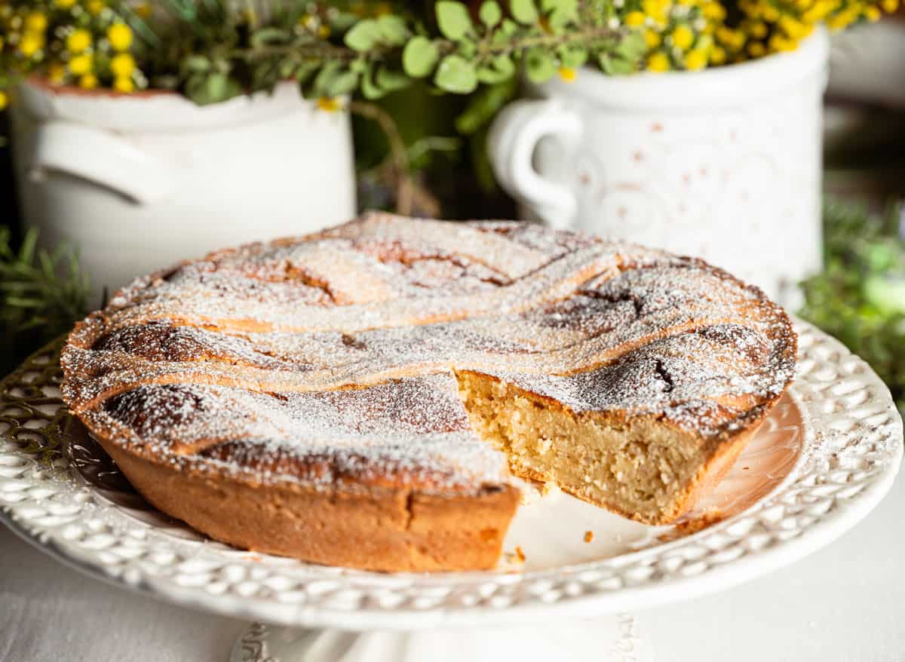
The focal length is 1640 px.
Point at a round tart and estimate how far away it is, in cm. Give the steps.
Pixel: (425, 387)
Edges: (67, 398), (789, 366)
Apparent span = √((789 - 67)² + (398 - 366)²) = 723 px
Real span ≈ 25.0 cm
Depth = focal length · real span / apparent span = 1640 · 25.0 / 723 = 56.7 cm
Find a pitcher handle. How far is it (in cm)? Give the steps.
Pixel: (101, 160)
Edges: (38, 140), (173, 184)
Apparent span = √((173 - 38)² + (184 - 140)²) = 142 px
Real span ≈ 5.9 cm
Depth = focal length · real span / apparent span = 1640 · 5.9 / 142 = 68.1 cm
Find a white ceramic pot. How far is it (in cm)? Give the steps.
Pixel: (176, 175)
Edges: (19, 177), (353, 169)
Apparent span = √((353 - 19)² + (177 - 169)²) = 334 px
Real span ≈ 14.2 cm
Depth = focal length · real span / apparent span = 1640 · 14.2 / 334 = 69.7 cm
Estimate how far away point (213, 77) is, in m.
0.675
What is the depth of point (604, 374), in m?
0.575
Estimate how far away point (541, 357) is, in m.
0.583
